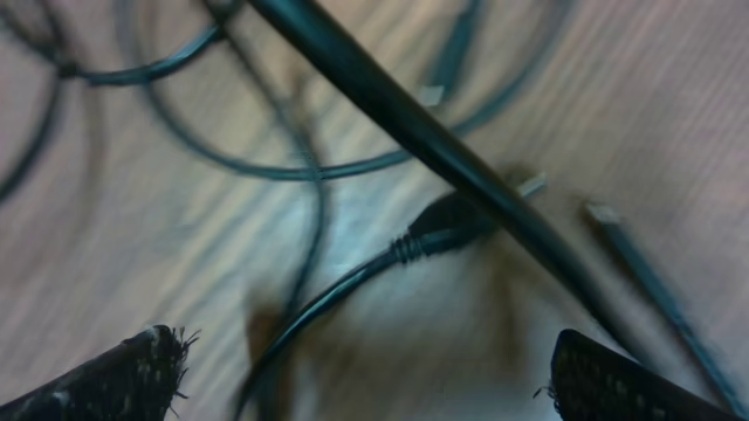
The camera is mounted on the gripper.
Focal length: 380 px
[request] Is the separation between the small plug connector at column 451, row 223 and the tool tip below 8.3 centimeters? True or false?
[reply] True.
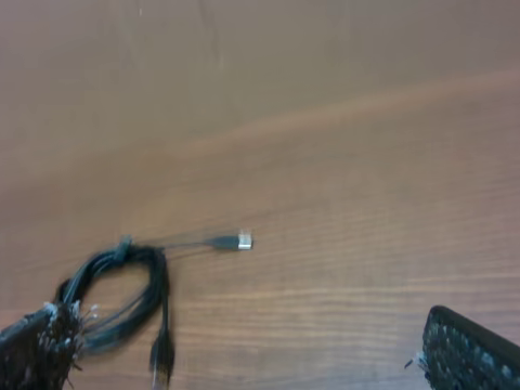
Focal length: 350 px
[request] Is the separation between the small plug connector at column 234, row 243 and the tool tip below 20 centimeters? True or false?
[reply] False.
